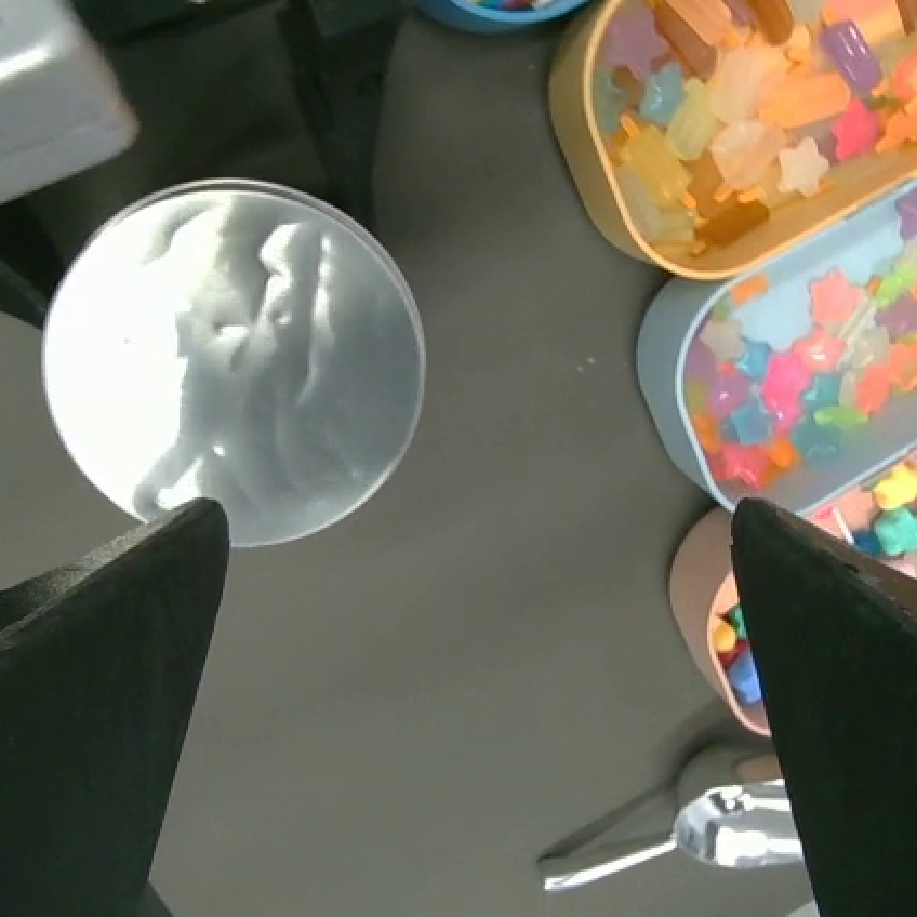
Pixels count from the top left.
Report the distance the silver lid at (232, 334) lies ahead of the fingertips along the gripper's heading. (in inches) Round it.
2 in
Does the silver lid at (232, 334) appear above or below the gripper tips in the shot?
above
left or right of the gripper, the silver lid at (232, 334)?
left
